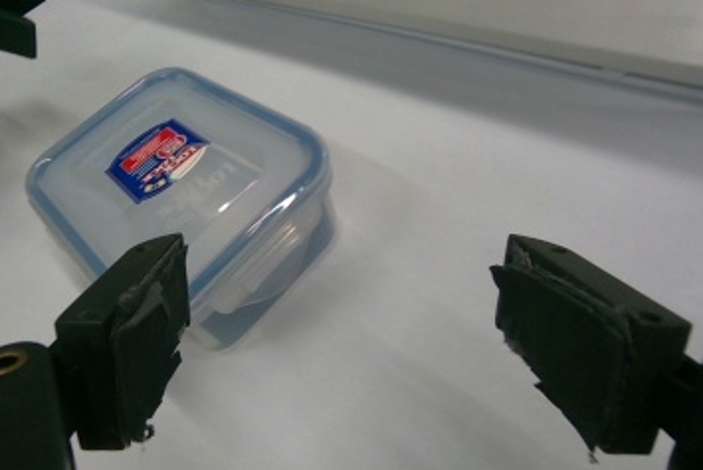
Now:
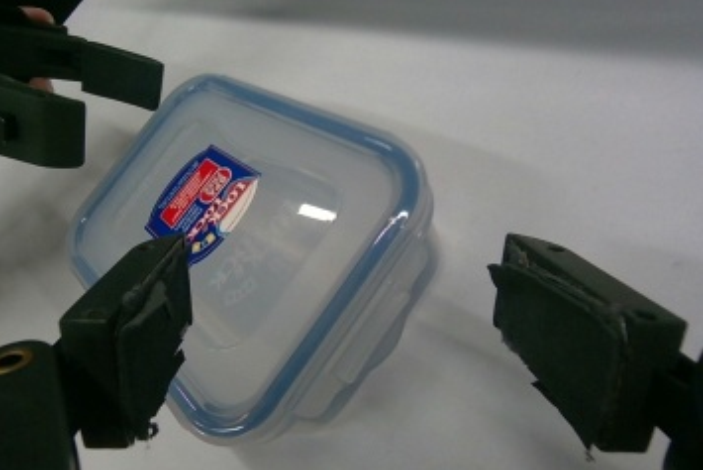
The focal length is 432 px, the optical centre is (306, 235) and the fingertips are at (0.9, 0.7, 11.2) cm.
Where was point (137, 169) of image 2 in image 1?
[104, 129]
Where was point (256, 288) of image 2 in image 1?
[192, 218]
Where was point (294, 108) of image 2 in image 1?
[243, 101]
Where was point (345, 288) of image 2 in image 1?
[258, 222]
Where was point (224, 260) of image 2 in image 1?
[170, 198]
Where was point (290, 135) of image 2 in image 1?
[236, 120]
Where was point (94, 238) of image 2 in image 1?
[54, 176]
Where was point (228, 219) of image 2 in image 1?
[178, 170]
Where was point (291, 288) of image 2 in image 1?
[219, 220]
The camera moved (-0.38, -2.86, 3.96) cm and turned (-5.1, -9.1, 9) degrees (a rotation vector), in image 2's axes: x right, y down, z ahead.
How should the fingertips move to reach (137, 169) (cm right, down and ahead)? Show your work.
In image 1: (104, 129)
Lens distortion: small
Without the rotation = (104, 129) rotated by (5.1, 9.1, -9) degrees = (163, 122)
Disparity in y = 122 − 169 = -47 px
Pixels from centre = 122 − 235 = -113 px
Depth = (focal length × move down − pixels from centre × move ahead) ÷ disparity = (432 × (-2.86) − (-113) × 3.96) ÷ (-47) = (-1235.52 − (-447.48)) ÷ (-47) = -788.04 ÷ (-47) = 16.8 cm
Right of the camera = (x − centre x) × depth ÷ focal length = (137 − 306) × 16.8 ÷ 432 = -6.6 cm
Down from the camera = (y − centre y) × depth ÷ focal length = (169 − 235) × 16.8 ÷ 432 = -2.6 cm
Offset = (right, down, depth) − fingertips = (-6.6, -2.6, 16.8) − (0.9, 0.7, 11.2) = (-7.5, -3.3, 5.6) cm
Between the fingers? no
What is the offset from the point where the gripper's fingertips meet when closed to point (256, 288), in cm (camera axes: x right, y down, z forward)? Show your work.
In image 1: (192, 218)
Lens distortion: small
Without the rotation = (192, 218) rotated by (5.1, 9.1, -9) degrees = (258, 193)
Disparity in y = 193 − 288 = -95 px
Pixels from centre = 193 − 235 = -42 px
Depth = (focal length × move down − pixels from centre × move ahead) ÷ disparity = (432 × (-2.86) − (-42) × 3.96) ÷ (-95) = (-1235.52 − (-166.32)) ÷ (-95) = -1069.2 ÷ (-95) = 11.3 cm
Right of the camera = (x − centre x) × depth ÷ focal length = (256 − 306) × 11.3 ÷ 432 = -1.3 cm
Down from the camera = (y − centre y) × depth ÷ focal length = (288 − 235) × 11.3 ÷ 432 = 1.4 cm
Offset = (right, down, depth) − fingertips = (-1.3, 1.4, 11.3) − (0.9, 0.7, 11.2) = (-2.2, 0.7, 0.1) cm
Between the fingers? maybe
